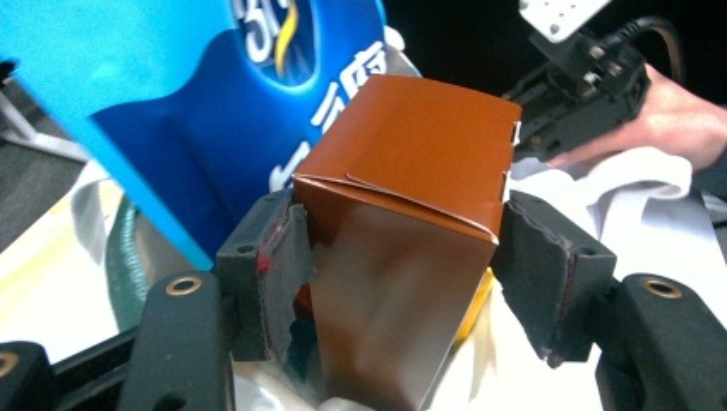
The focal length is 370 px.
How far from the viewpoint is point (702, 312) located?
6.1 cm

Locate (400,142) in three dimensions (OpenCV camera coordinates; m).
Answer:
(0.010, -0.017, 0.099)

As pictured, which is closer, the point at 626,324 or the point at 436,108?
the point at 626,324

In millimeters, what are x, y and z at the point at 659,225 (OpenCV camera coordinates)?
(245, 16, 306)

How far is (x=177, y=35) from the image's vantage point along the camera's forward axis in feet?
0.308

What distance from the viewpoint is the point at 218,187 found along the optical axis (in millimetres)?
113

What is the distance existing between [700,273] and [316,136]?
1.013ft

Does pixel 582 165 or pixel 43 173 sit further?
pixel 43 173

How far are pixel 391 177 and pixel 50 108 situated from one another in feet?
0.238

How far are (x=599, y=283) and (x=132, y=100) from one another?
0.357ft

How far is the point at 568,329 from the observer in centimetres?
7.8

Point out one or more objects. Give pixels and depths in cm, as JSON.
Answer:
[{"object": "big blue snack pouch", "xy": [174, 103], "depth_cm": 9.4}, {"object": "brown carton", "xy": [412, 196], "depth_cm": 8.5}]

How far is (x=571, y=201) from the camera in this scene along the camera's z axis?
10.20 inches

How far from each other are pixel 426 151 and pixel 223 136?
0.060 meters

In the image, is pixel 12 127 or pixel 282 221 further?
pixel 12 127

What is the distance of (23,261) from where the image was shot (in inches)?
13.18

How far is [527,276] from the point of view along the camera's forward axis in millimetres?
88

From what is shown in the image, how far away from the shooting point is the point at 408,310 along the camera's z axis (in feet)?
0.344
